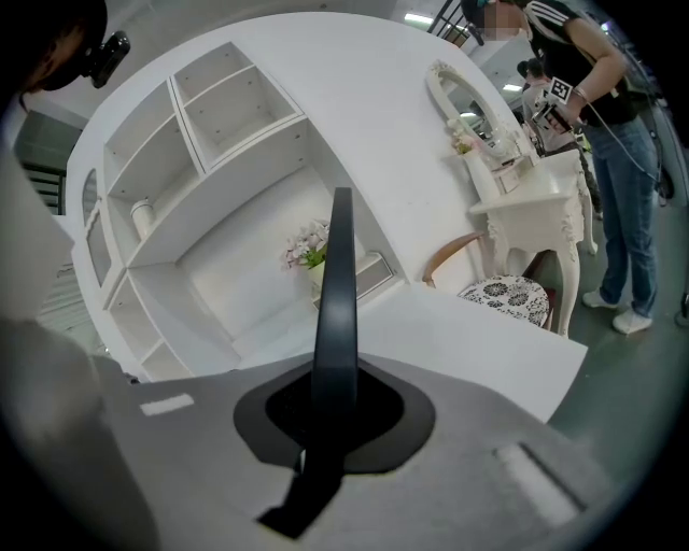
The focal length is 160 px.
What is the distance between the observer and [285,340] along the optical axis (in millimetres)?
522

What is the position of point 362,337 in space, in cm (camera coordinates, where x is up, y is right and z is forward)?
(-14.0, 4.2, 33.1)

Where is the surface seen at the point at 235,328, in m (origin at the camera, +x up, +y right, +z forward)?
(-0.241, -0.452, 0.594)

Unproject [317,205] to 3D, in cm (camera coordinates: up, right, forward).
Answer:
(24.7, -9.4, 57.3)

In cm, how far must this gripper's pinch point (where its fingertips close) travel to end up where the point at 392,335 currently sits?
21.8

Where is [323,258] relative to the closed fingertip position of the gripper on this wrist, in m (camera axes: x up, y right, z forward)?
(0.088, -0.044, 0.325)

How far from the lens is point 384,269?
1.531 ft

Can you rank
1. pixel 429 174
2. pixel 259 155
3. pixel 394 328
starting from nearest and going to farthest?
pixel 394 328, pixel 259 155, pixel 429 174

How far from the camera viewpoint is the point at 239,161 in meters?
0.32

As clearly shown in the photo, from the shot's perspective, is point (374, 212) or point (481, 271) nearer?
point (374, 212)

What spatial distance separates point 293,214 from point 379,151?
0.45m

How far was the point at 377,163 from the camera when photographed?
1.928ft

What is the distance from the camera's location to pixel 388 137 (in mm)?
576

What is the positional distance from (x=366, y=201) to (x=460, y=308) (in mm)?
292

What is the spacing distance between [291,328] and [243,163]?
1.768 feet

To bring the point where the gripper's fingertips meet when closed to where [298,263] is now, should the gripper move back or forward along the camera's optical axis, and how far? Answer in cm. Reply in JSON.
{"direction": "forward", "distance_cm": 30.8}

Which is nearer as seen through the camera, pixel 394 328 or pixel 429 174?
pixel 394 328

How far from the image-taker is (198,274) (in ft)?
1.78

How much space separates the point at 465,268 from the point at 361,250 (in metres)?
0.56

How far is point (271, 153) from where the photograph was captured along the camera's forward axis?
371mm

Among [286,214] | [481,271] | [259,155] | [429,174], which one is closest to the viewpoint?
[259,155]

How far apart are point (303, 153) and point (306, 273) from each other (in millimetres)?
421

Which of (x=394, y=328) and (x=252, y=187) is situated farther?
(x=252, y=187)

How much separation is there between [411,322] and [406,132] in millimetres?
805

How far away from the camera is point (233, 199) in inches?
18.04

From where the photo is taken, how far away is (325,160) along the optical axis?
1.313ft

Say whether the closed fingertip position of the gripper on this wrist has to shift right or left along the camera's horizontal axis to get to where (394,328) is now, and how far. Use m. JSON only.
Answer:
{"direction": "right", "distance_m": 0.109}
